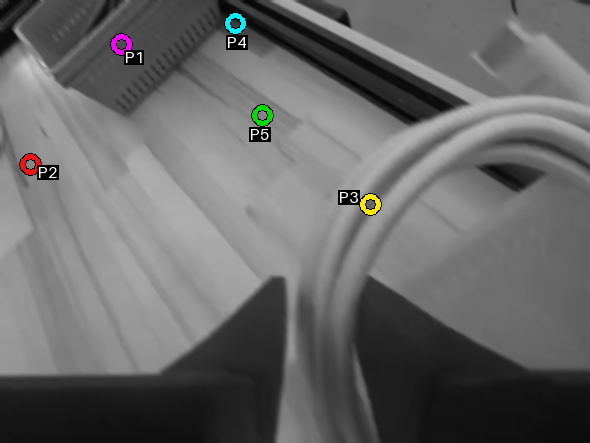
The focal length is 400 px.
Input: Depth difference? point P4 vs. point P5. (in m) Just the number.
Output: 0.056
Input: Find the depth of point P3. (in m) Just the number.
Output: 0.101
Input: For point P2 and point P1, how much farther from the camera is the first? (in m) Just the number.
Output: 0.069
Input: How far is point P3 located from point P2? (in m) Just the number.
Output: 0.388
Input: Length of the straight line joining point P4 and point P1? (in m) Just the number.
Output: 0.101
